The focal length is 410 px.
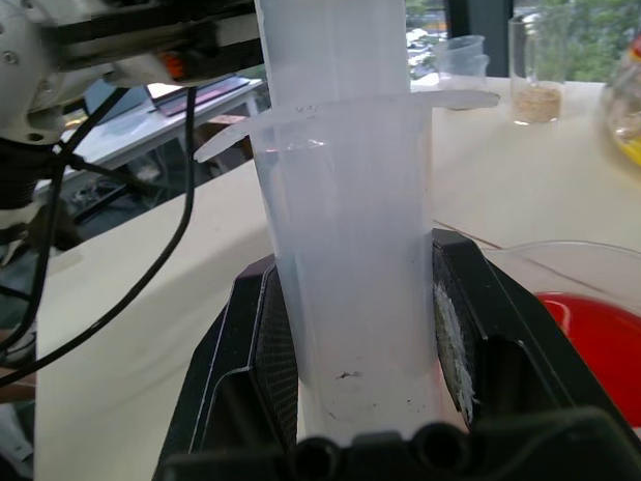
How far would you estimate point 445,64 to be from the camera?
55.6 cm

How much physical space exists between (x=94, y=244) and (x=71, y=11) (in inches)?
16.20

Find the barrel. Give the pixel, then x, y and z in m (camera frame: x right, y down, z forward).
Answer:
[350, 270], at (0.006, 0.006, 0.079)

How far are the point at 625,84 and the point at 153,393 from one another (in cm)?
47.2

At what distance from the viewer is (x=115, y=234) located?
1.733 feet

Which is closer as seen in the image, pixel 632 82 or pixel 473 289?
pixel 473 289

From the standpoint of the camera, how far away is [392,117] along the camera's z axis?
72mm

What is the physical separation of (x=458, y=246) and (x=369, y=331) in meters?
0.024

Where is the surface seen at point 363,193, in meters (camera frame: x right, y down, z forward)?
(0.008, -0.009, 0.076)

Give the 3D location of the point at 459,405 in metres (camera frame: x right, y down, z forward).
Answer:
(0.024, 0.029, 0.071)

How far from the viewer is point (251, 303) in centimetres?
7.2

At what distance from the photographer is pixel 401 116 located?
0.237ft

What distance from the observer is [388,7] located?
0.070 metres

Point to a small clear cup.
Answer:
(459, 60)

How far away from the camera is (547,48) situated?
1.518 ft

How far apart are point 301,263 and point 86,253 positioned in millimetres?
515

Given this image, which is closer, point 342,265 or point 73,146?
point 342,265

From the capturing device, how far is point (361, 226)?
77mm

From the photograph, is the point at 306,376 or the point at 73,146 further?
the point at 73,146
